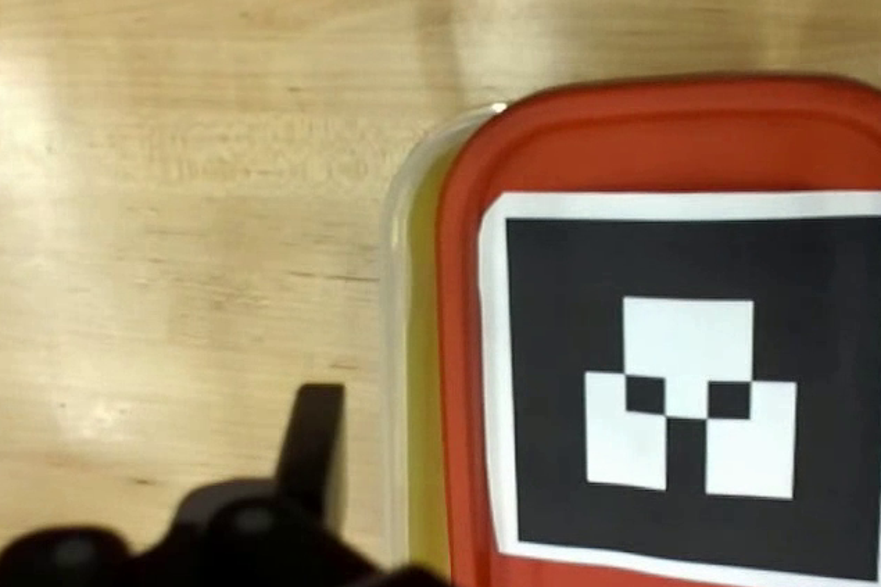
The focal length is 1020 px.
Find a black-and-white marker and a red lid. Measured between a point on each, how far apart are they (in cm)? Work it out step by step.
Black-and-white marker: pixel (702, 317), depth ≈ 23.1 cm
Red lid: pixel (604, 136), depth ≈ 22.7 cm
Gap across the image ≈ 4.6 cm
Depth gap = 23.1 - 22.7 = 0.4 cm
Distance = sqrt(gap across the image^2 + depth gap^2) = sqrt(4.6^2 + 0.4^2) = 4.6 cm
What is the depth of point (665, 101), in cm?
21.4
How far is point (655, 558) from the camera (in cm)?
25.2
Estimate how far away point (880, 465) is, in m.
0.227
